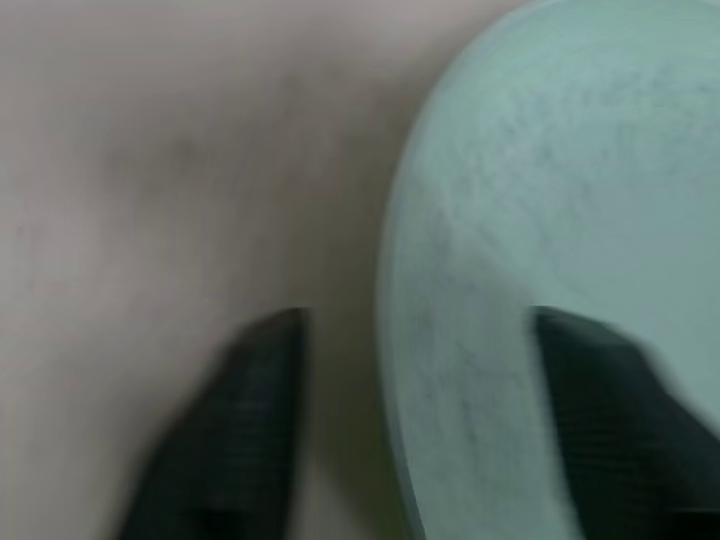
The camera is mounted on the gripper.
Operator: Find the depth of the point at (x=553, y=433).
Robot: 9.1 centimetres
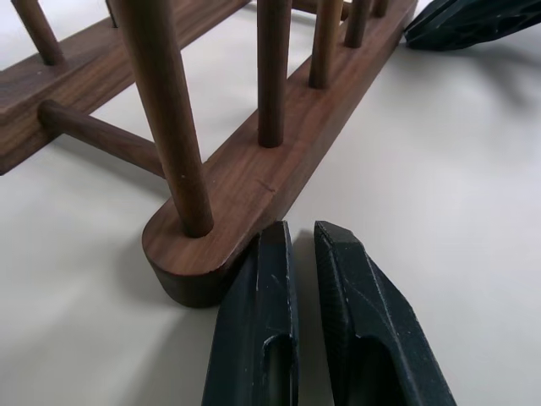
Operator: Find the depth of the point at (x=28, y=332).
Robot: 8.6 centimetres
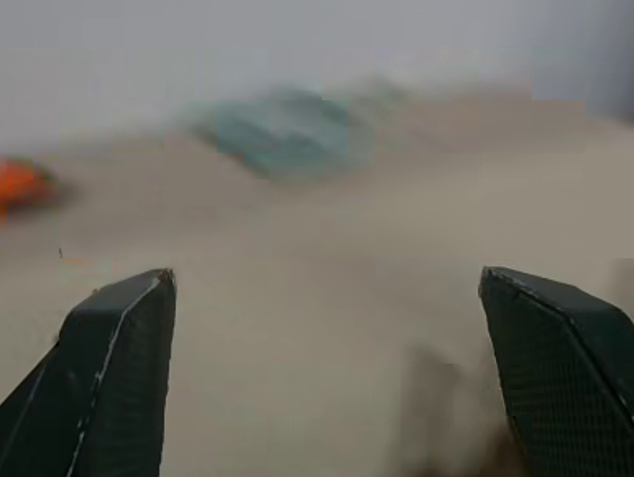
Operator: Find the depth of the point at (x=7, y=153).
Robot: 51.3 centimetres
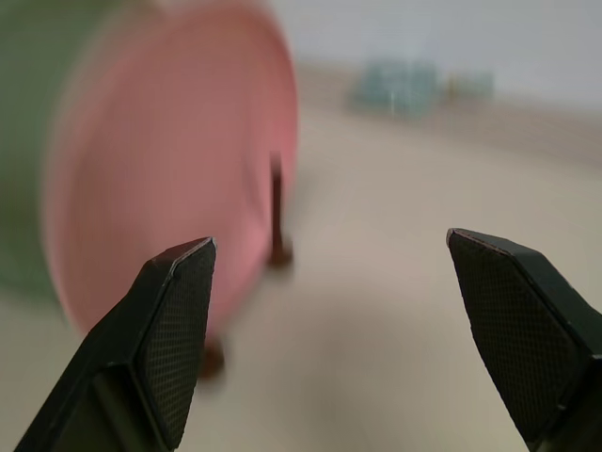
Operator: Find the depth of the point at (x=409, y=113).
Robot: 44.7 centimetres
